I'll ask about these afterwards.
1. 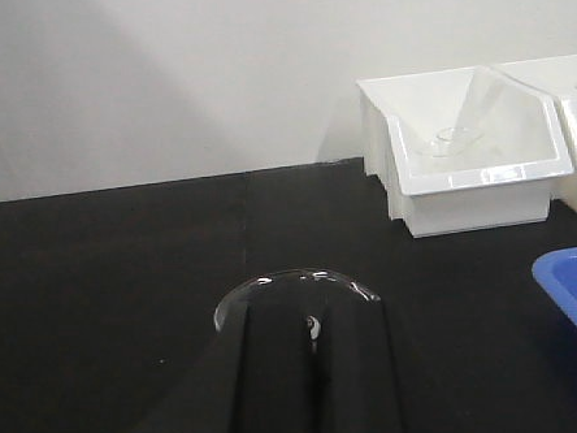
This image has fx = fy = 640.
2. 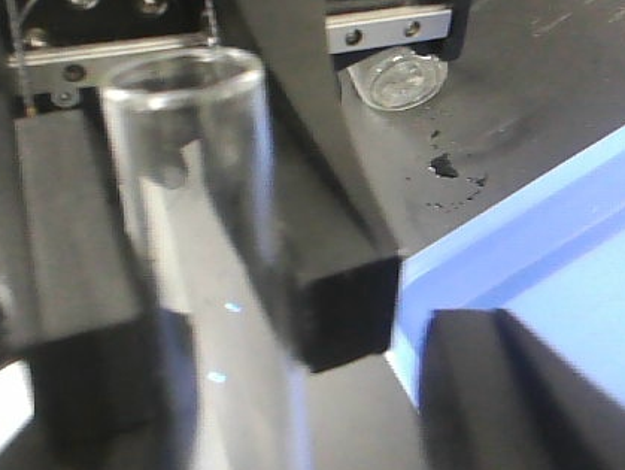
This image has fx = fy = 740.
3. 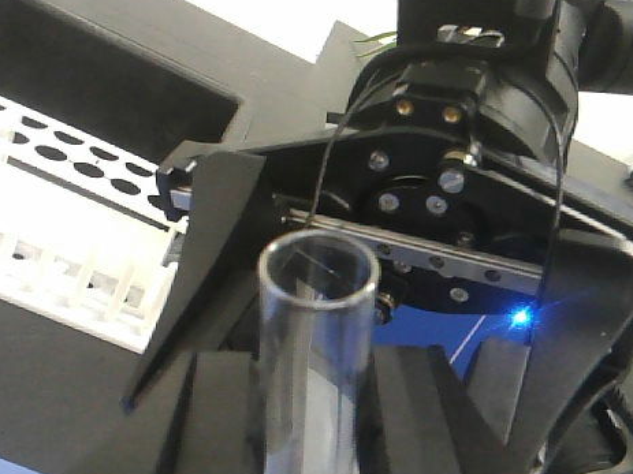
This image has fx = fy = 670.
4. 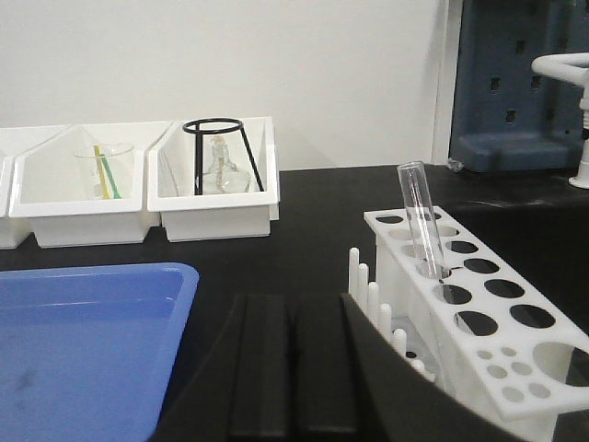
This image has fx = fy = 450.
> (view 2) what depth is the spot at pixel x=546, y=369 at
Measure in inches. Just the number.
3.6
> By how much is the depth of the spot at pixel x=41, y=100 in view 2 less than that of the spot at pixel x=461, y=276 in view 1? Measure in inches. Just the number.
15.0
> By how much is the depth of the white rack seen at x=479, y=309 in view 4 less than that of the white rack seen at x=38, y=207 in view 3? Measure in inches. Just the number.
8.0
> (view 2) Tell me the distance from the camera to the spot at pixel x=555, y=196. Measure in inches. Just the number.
15.6
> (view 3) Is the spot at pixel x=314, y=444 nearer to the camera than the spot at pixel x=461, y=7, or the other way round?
spot at pixel x=314, y=444
